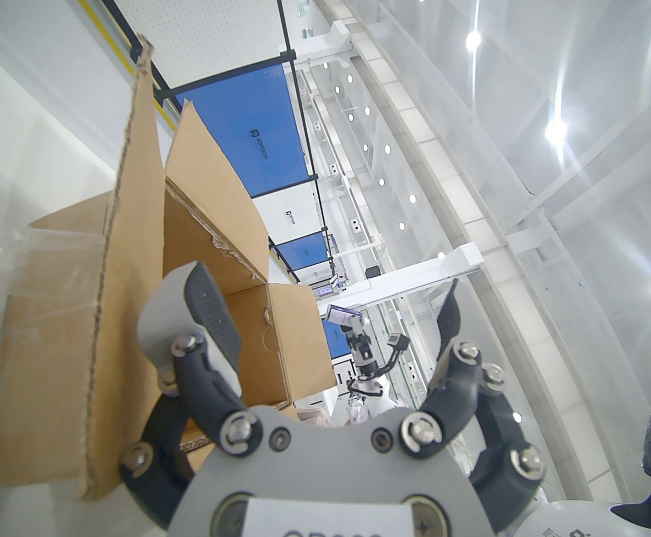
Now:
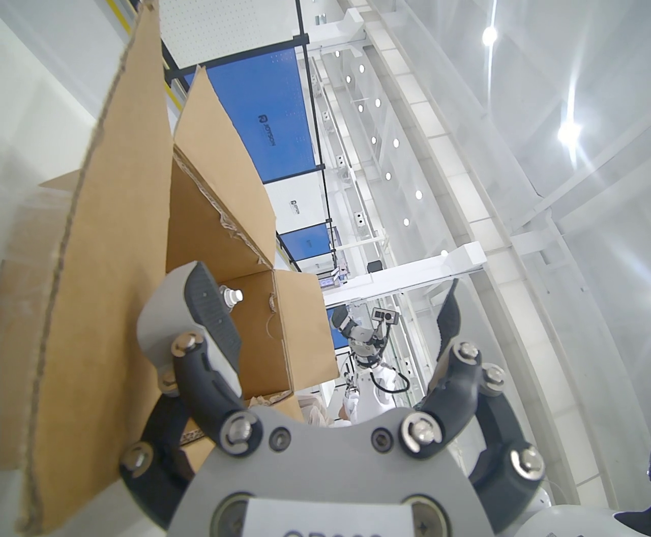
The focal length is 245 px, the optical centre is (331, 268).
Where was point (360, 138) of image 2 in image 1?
[352, 146]
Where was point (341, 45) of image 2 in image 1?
[328, 56]
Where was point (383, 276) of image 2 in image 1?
[382, 281]
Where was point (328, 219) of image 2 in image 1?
[324, 228]
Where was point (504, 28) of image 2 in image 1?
[487, 31]
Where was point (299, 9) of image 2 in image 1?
[284, 26]
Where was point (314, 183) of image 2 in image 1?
[308, 192]
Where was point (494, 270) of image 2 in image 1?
[491, 270]
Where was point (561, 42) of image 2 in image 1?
[544, 42]
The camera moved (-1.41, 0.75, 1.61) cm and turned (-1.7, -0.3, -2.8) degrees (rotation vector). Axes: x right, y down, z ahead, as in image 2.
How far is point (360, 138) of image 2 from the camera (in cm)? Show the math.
Same point in image 1: (352, 146)
Lens distortion: small
Without the rotation = (352, 146) rotated by (1.7, 0.3, 2.8) degrees = (360, 138)
Parallax in x = 360 - 360 = 0 px, too small to triangulate
Depth ~ 783.8 cm
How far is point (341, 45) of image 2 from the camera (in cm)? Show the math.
Same point in image 1: (328, 56)
Lens distortion: too large to triangulate
Depth ~ 634.6 cm
